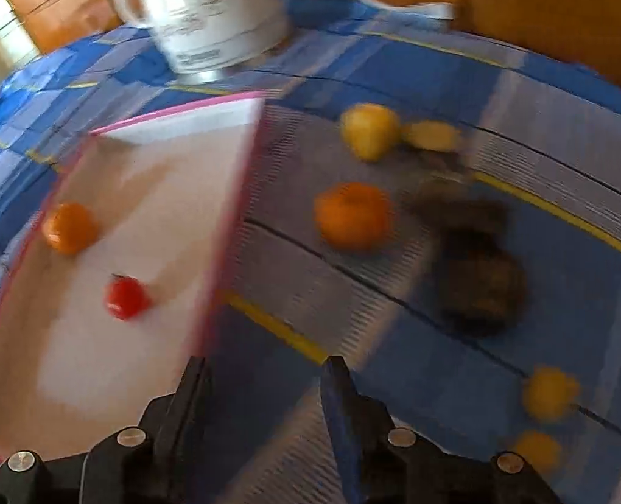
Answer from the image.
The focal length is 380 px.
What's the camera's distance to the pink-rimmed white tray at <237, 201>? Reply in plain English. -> Maybe 0.219 metres.
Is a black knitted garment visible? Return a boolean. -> false
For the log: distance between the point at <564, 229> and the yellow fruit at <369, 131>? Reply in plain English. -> Around 0.144 metres.
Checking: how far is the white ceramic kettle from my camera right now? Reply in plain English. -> 0.301 metres from the camera.
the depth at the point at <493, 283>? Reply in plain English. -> Looks like 0.164 metres.
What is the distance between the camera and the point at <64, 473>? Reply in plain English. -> 0.058 metres.
